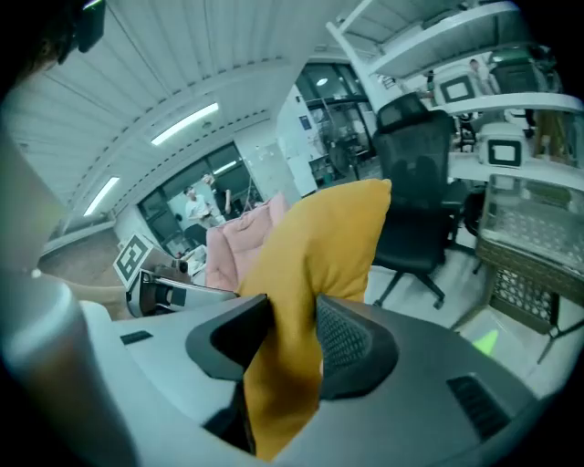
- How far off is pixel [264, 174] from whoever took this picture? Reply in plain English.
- It's 315 centimetres away.
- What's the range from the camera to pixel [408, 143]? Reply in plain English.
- 59 centimetres.
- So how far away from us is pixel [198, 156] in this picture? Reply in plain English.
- Depth: 293 centimetres.
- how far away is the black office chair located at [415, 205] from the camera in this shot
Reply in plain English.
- About 68 centimetres.
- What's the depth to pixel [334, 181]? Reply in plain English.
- 351 centimetres from the camera.
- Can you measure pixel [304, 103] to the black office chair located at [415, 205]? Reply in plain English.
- Roughly 448 centimetres in a straight line.
